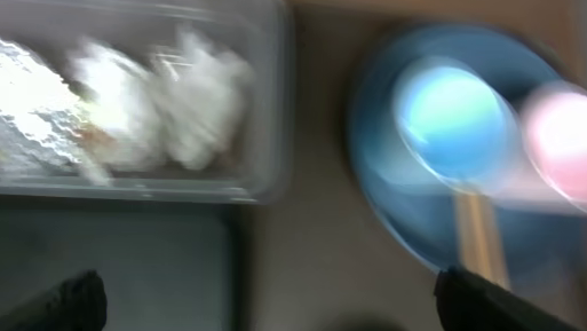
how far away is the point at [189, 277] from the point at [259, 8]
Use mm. 234
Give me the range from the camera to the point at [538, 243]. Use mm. 337
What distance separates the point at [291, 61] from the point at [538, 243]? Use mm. 267
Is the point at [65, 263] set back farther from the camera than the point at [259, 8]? no
